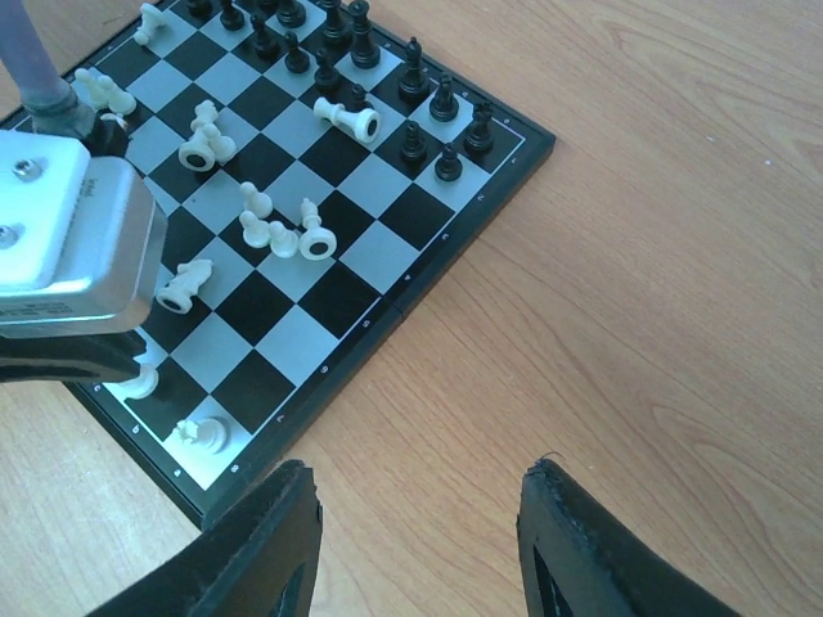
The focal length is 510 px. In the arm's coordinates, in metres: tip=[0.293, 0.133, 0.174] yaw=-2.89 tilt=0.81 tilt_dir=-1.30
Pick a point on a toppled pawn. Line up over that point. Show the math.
Toppled pawn: at (175, 296)
Spot straight below the gripper: (424, 493)
Offset right in the image ≈ -0.126 m
Offset up in the image ≈ 0.092 m
Image right, in the arm's axes = (cos(yaw), sin(yaw)) = (cos(-2.89), sin(-2.89)) = (-0.969, -0.249)
Image up, in the arm's axes = (-sin(yaw), cos(yaw)) = (0.249, -0.969)
Move = offset right × image right + offset up × image up = -0.126 × (-0.969, -0.249) + 0.092 × (0.249, -0.969) = (0.145, -0.058) m
New position = tip + move = (0.293, 0.133) + (0.145, -0.058) = (0.438, 0.075) m
Distance to move = √(0.145² + (-0.058)²) = 0.156 m
Lined up before the move (within 0.02 m)? 0.156 ≥ 0.02, so no
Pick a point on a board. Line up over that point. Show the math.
Board: at (278, 330)
Spot straight below the gripper: (424, 493)
Offset right in the image ≈ -0.076 m
Offset up in the image ≈ 0.079 m
Image right, in the arm's axes = (cos(yaw), sin(yaw)) = (cos(-2.89), sin(-2.89)) = (-0.969, -0.249)
Image up, in the arm's axes = (-sin(yaw), cos(yaw)) = (0.249, -0.969)
Move = offset right × image right + offset up × image up = -0.076 × (-0.969, -0.249) + 0.079 × (0.249, -0.969) = (0.093, -0.058) m
New position = tip + move = (0.293, 0.133) + (0.093, -0.058) = (0.386, 0.075) m
Distance to move = √(0.093² + (-0.058)²) = 0.110 m
Lined up before the move (within 0.02 m)? 0.110 ≥ 0.02, so no
